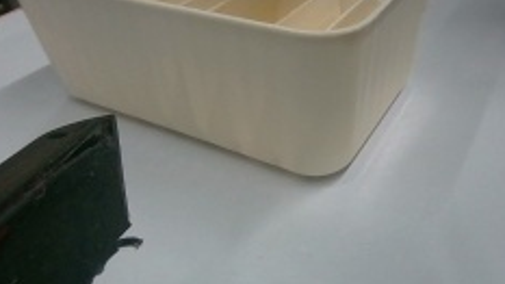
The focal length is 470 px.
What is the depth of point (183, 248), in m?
0.220
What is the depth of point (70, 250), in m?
0.074
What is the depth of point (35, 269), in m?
0.066
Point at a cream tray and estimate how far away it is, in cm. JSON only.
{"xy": [285, 92], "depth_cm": 21.6}
